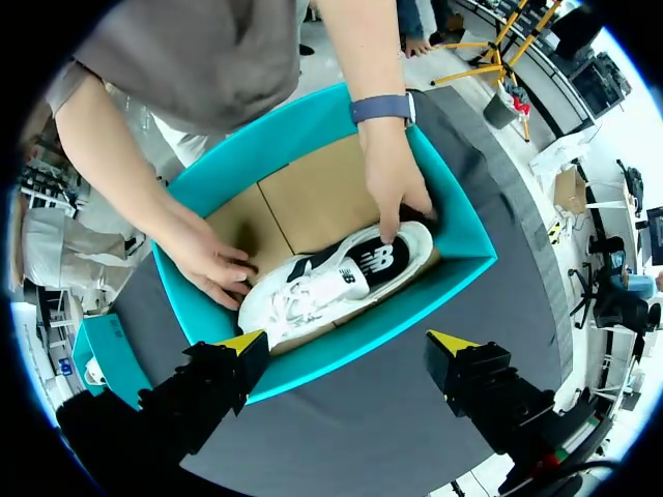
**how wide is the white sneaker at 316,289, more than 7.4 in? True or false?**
false

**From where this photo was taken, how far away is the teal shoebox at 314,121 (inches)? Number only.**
10.8

